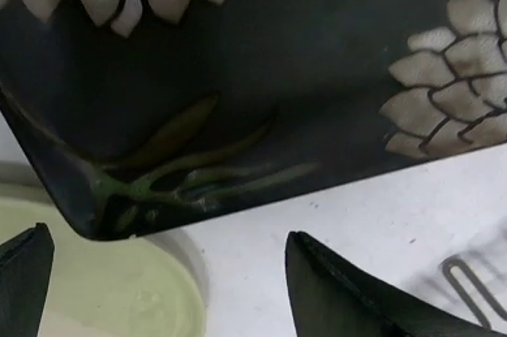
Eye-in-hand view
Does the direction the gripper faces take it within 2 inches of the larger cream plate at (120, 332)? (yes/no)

No

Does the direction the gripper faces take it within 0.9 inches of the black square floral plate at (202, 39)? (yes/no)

No

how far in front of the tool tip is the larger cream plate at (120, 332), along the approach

0.7 inches

